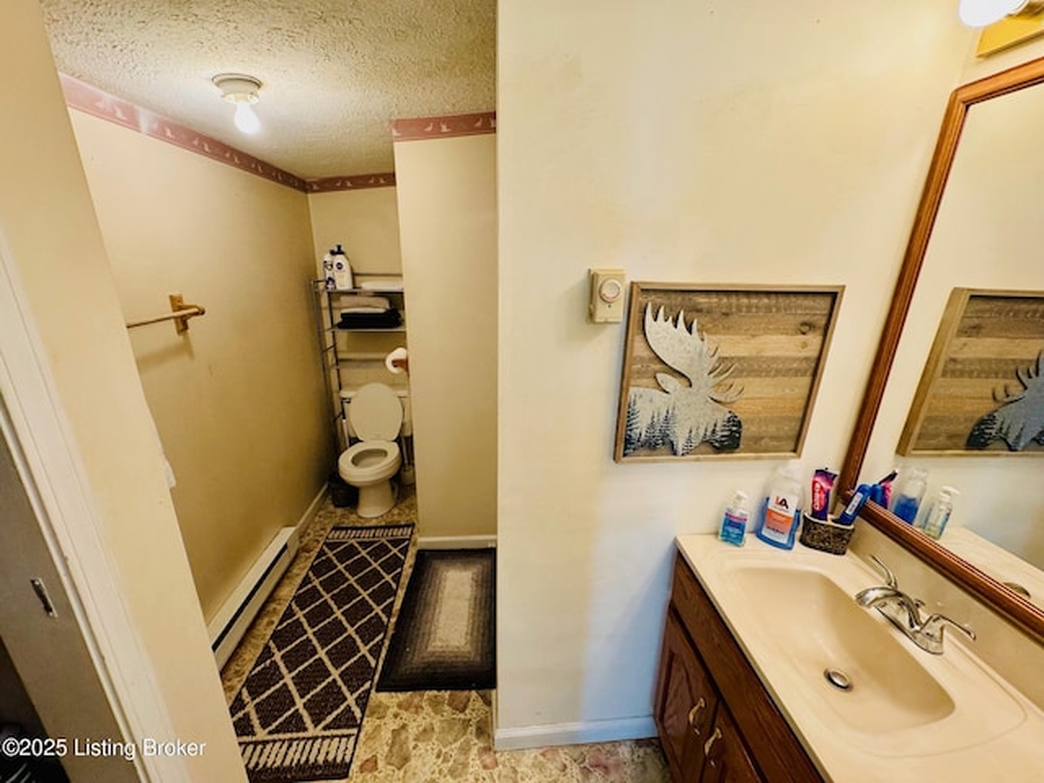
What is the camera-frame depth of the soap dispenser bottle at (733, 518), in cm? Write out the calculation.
Opposite edges: (740, 491), (730, 544)
Actual size across the view ≈ 15.7 cm
Size in the image = √((740 - 730)² + (544 - 491)²) = 54 px
Focal length ≈ 400 px
Distance from the camera = focal length · actual size / size in the image = 400 · 15.7 / 54 = 116.3 cm
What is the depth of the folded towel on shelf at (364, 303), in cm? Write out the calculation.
Opposite edges: (337, 303), (391, 304)
Actual size across the view ≈ 37.7 cm
Size in the image = √((391 - 337)² + (304 - 303)²) = 54 px
Distance from the camera = focal length · actual size / size in the image = 400 · 37.7 / 54 = 279.3 cm
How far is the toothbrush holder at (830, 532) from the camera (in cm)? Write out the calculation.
Opposite edges: (800, 530), (850, 542)
Actual size across the view ≈ 14.3 cm
Size in the image = √((850 - 800)² + (542 - 530)²) = 51 px
Distance from the camera = focal length · actual size / size in the image = 400 · 14.3 / 51 = 112.2 cm
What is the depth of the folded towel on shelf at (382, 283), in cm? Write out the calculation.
Opposite edges: (358, 284), (402, 283)
Actual size across the view ≈ 30.7 cm
Size in the image = √((402 - 358)² + (284 - 283)²) = 44 px
Distance from the camera = focal length · actual size / size in the image = 400 · 30.7 / 44 = 279.1 cm
